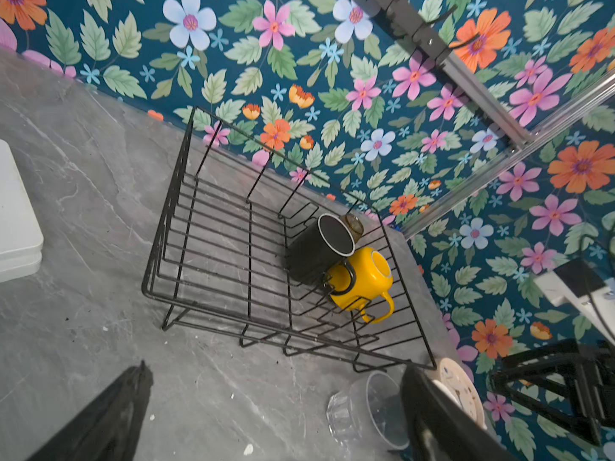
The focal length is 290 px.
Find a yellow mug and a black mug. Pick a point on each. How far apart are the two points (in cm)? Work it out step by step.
Yellow mug: at (375, 278), depth ≈ 47.7 cm
Black mug: at (321, 247), depth ≈ 45.7 cm
Gap across the image ≈ 10.5 cm
Depth gap = 47.7 - 45.7 = 2.0 cm
Straight-line distance = √(gap across the image² + depth gap²) = √(10.5² + 2.0²) = 10.7 cm
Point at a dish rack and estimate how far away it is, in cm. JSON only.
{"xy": [236, 212], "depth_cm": 55.7}
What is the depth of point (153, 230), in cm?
43.0
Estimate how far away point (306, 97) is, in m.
0.63
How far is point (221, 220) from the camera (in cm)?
51.4
